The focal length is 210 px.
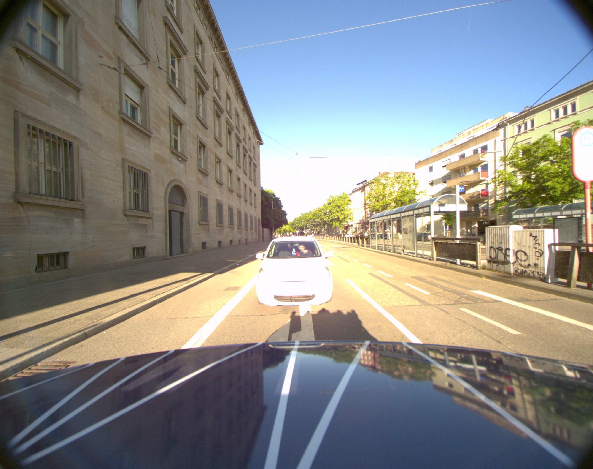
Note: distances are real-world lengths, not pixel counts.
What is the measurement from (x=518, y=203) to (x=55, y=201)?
126ft

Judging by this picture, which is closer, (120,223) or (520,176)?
(120,223)

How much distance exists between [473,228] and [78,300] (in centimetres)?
4253

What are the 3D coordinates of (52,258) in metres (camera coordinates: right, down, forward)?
(-7.67, 0.69, 6.52)

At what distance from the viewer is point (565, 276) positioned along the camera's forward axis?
489 cm

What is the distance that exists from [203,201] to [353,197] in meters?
60.2

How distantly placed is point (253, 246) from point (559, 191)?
31933 millimetres

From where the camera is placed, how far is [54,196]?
20.7ft

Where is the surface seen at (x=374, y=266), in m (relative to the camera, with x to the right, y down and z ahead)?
(3.61, 1.41, 9.78)

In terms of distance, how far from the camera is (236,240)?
24.9 meters

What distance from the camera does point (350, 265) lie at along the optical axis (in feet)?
34.6

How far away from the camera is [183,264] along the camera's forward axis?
36.6 ft

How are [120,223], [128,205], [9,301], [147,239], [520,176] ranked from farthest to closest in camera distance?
1. [520,176]
2. [147,239]
3. [128,205]
4. [120,223]
5. [9,301]

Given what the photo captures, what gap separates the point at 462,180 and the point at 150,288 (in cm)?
4111

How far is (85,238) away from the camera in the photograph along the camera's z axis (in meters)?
7.27

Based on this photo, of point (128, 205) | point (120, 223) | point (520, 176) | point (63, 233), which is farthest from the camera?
point (520, 176)

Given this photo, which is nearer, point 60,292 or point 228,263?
point 60,292

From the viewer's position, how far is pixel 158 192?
11.1 metres

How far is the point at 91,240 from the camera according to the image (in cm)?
749

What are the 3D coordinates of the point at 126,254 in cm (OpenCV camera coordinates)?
(-739, 75, 898)

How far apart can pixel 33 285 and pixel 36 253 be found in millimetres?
884

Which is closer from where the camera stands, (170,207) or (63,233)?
(63,233)

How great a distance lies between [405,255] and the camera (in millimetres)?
12863
